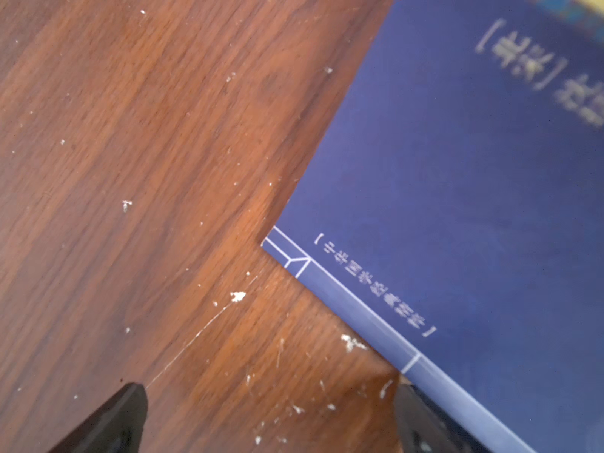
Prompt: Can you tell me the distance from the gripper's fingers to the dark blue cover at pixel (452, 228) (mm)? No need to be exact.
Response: 79

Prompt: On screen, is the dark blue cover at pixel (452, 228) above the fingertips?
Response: yes

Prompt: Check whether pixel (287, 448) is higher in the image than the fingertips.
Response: no

